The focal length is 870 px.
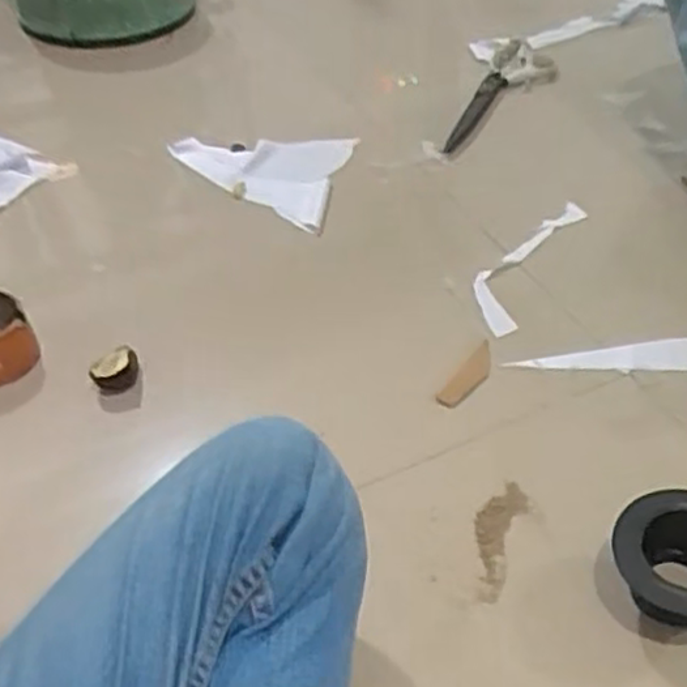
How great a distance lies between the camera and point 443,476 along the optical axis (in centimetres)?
72.7

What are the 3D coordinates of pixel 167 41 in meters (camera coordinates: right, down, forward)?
(-0.249, -0.437, 1.424)

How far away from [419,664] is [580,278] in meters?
0.503

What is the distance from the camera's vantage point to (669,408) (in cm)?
77.5

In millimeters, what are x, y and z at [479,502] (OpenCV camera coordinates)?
(115, 134, 705)

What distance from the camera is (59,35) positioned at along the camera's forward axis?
1.466m

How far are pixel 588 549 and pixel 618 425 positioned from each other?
15.0 centimetres

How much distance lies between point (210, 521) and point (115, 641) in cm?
8.0

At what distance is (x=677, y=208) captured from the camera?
1014 mm

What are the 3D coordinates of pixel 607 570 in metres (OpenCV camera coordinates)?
(0.204, 0.176, 0.633)

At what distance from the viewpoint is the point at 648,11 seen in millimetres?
1454

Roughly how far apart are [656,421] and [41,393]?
565 mm

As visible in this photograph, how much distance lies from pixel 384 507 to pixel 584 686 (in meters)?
0.216

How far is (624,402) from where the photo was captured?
78.1 centimetres

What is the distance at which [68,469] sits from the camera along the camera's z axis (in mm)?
784

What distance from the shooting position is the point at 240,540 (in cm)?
49.1

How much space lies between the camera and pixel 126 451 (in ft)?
2.582
